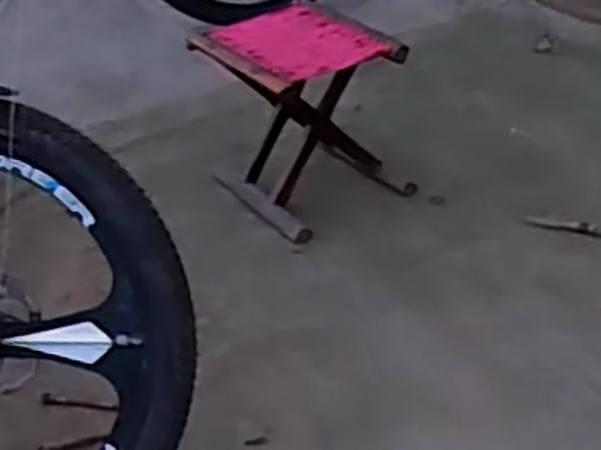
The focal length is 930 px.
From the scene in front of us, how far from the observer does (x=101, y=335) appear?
1028 mm

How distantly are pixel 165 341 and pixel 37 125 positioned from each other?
0.263 m

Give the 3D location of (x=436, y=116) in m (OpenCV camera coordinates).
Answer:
(0.272, -0.218, 1.845)

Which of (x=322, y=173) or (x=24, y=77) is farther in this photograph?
(x=24, y=77)

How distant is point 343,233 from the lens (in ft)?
5.194

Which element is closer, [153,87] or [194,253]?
[194,253]

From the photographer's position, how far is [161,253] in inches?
38.92

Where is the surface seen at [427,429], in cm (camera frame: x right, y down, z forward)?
(16.2, 26.3, 118.7)

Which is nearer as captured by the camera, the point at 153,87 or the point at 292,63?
the point at 292,63

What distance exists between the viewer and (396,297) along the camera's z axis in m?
1.357

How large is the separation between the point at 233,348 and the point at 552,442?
0.460 meters

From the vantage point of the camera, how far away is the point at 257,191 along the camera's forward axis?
64.37 inches

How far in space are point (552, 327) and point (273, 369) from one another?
0.393 metres

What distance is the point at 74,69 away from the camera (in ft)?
7.514

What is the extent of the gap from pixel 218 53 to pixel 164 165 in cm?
29.3

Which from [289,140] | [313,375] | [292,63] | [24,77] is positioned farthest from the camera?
[24,77]

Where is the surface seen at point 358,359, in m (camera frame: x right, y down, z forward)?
(0.081, 0.189, 1.302)

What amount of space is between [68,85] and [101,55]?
201 millimetres

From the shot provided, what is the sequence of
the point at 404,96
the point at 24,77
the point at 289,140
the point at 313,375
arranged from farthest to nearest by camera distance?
the point at 24,77
the point at 404,96
the point at 289,140
the point at 313,375

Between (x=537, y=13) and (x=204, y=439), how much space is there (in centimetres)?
149.0

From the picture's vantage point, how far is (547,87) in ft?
6.186

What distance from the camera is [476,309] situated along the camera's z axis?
130.8 centimetres

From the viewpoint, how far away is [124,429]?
1.038 m
